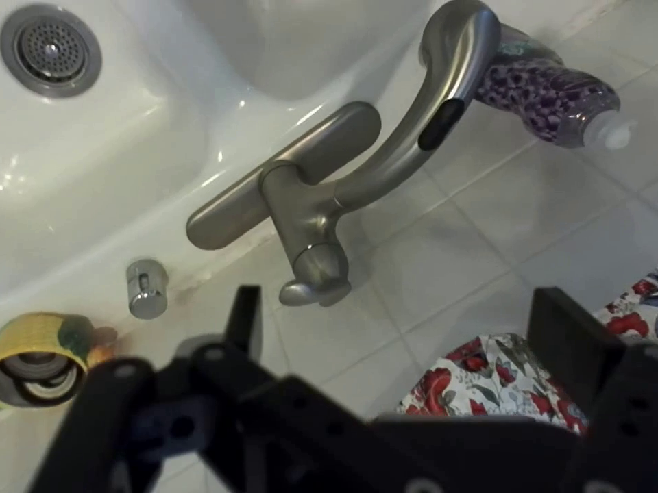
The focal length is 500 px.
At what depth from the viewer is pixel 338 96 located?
1.783 feet

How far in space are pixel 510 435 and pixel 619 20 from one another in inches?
23.53

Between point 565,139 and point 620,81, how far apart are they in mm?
176

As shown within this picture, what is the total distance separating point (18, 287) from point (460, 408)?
1.745 ft

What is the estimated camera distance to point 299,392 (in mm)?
94

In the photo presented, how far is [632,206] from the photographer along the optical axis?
16.59 inches

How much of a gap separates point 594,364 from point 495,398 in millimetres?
180

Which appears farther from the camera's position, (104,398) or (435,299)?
(435,299)

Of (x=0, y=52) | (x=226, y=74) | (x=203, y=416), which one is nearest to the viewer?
(x=203, y=416)

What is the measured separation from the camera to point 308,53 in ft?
1.953

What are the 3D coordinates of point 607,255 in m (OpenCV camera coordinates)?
(0.219, 0.007, 0.408)

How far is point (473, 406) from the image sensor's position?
298 millimetres

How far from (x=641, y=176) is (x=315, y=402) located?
43.9 cm

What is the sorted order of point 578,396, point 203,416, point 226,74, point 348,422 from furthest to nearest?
point 226,74 > point 578,396 > point 203,416 > point 348,422

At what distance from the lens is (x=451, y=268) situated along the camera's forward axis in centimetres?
47.0

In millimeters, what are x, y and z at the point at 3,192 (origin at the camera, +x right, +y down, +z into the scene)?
(-455, -76, 681)

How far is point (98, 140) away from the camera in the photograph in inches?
27.28

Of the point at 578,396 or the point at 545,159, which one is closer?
the point at 578,396

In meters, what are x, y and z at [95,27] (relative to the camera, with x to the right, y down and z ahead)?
(-0.292, -0.275, 0.615)

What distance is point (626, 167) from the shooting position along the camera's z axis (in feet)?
1.459

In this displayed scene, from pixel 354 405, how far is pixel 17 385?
16.94 inches

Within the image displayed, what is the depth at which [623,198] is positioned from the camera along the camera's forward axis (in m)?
0.430

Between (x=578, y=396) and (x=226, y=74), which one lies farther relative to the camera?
(x=226, y=74)
